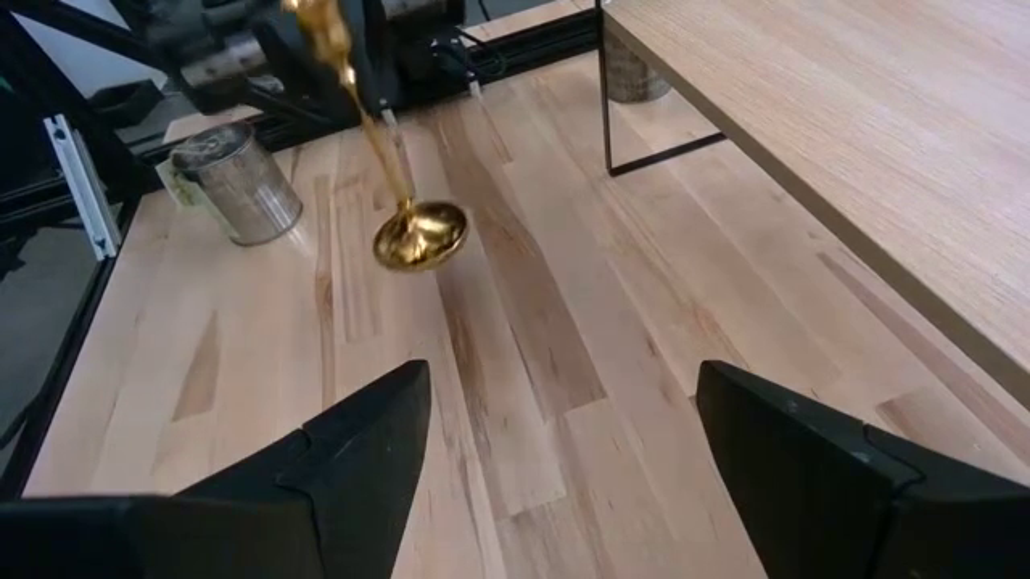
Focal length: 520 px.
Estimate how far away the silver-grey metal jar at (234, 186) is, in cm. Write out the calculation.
Physical span: about 6.8 cm
Edge pixels: (210, 203), (272, 161)
Span in the image = sqrt((272 - 210)^2 + (203 - 161)^2) = 75 px
Distance = focal length * physical span / span in the image = 520 * 6.8 / 75 = 47.1 cm
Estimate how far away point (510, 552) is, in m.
0.28
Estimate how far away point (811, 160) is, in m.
0.23
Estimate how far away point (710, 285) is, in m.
0.38
